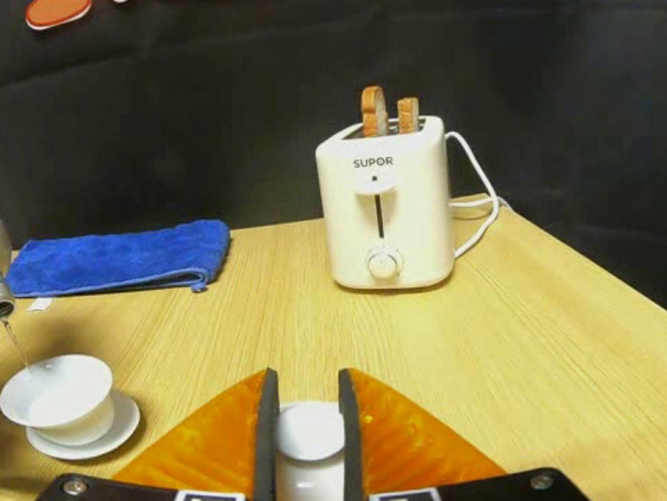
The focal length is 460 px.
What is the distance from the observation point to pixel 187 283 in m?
0.507

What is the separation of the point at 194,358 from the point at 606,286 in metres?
0.371

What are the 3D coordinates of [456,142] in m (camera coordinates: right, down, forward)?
(0.182, -0.172, 0.607)

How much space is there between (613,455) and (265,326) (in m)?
0.313

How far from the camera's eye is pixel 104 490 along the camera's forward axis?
2.91 inches

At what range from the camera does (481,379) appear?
0.936ft

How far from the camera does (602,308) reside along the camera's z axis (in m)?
0.323

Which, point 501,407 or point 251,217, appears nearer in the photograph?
point 501,407

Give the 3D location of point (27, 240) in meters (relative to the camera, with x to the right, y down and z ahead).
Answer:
(-0.558, 0.003, 0.674)

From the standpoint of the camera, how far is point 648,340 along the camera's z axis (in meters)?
0.268

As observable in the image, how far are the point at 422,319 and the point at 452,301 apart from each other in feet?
0.133

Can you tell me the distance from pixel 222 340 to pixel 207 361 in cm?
3.5

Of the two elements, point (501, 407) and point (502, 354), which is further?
point (502, 354)

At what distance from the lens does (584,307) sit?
0.333 m

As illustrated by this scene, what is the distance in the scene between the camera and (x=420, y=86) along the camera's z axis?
56.1 centimetres

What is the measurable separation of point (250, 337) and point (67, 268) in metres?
0.341

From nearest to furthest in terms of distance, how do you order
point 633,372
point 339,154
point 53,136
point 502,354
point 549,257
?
point 633,372, point 502,354, point 339,154, point 549,257, point 53,136

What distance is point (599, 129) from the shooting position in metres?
0.532

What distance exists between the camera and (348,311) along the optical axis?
41.0 cm

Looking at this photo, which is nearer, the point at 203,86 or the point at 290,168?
the point at 203,86

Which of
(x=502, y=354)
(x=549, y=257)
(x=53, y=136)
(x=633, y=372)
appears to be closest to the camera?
(x=633, y=372)

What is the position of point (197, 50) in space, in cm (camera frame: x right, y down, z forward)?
(-18.2, -30.1, 51.8)

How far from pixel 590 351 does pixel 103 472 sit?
13.40 inches
